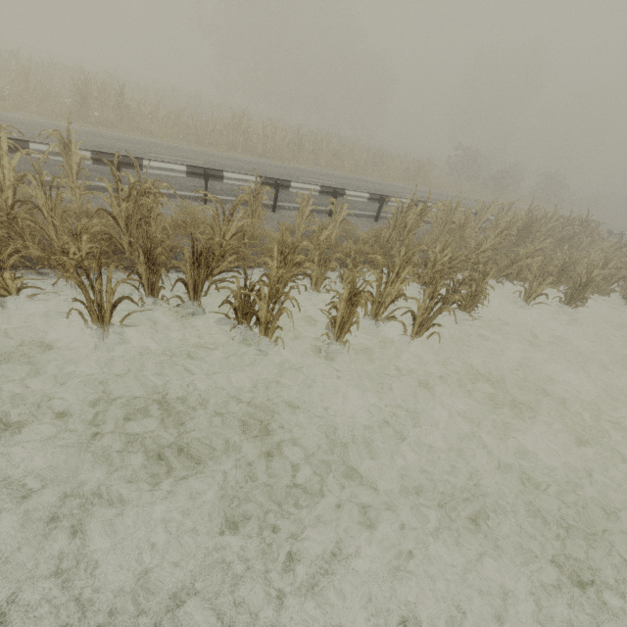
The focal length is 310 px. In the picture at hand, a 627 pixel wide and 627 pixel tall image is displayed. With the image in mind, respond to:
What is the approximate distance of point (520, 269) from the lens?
9.99 metres

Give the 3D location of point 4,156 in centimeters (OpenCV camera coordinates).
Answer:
(-428, -218, 434)

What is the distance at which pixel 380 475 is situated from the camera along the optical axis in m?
4.07

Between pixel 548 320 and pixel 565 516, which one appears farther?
pixel 548 320

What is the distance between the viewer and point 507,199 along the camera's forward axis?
101 feet

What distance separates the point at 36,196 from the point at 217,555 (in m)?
5.40

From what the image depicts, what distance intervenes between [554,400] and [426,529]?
4.54m

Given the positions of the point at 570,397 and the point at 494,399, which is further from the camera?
the point at 570,397

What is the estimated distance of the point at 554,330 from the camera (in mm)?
9273

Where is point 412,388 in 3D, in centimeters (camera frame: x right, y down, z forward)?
(179, 135, 563)

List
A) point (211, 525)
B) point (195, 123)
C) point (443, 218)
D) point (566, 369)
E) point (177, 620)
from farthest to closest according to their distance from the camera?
1. point (195, 123)
2. point (443, 218)
3. point (566, 369)
4. point (211, 525)
5. point (177, 620)

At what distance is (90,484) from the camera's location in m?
3.22

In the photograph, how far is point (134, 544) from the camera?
291 centimetres

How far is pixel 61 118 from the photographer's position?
13625 millimetres

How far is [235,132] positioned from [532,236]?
49.5ft

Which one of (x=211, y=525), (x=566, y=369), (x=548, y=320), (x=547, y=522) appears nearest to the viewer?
(x=211, y=525)

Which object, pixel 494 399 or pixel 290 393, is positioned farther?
pixel 494 399

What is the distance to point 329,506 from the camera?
360 centimetres

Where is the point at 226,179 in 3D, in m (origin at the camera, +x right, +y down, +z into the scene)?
(-2.41, -3.71, 8.70)

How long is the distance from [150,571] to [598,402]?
848 centimetres

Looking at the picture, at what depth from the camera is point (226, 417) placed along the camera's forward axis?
167 inches

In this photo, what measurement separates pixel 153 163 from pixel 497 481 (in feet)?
31.2
